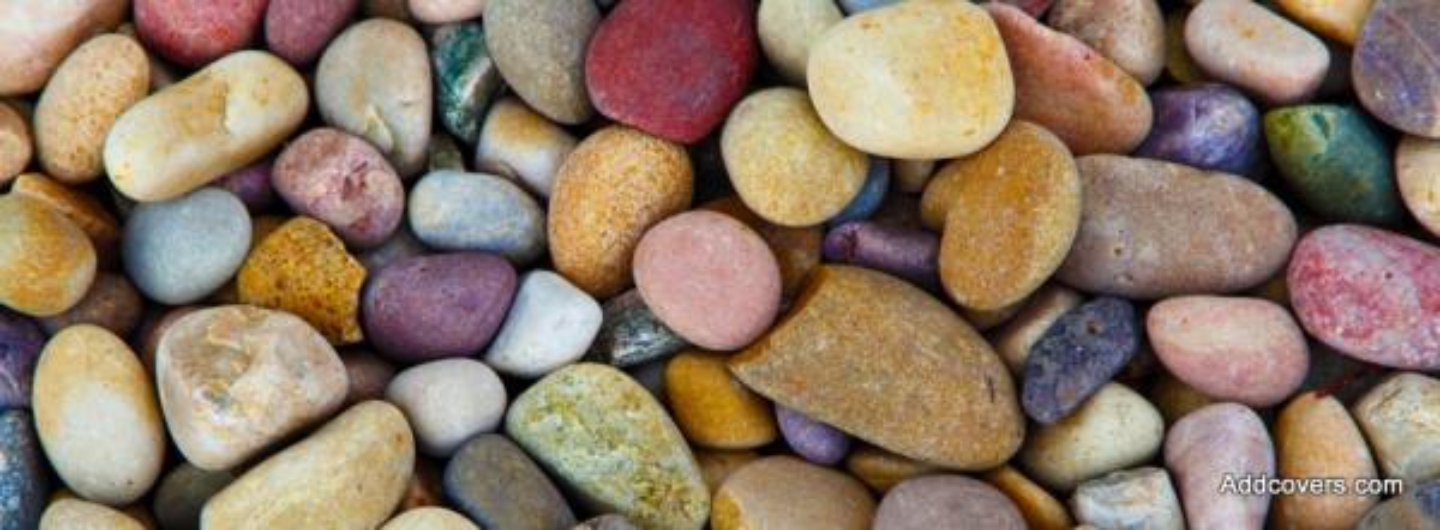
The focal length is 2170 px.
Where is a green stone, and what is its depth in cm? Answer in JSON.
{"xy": [1335, 161], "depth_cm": 39.8}
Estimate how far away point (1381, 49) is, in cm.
39.4
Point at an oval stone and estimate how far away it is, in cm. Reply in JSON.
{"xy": [1172, 231], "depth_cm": 39.4}
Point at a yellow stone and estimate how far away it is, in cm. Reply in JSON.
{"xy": [306, 279], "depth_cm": 39.0}
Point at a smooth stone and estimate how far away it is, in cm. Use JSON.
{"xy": [889, 370], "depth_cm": 38.5}
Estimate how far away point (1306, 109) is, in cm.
39.9
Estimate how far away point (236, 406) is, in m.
0.367
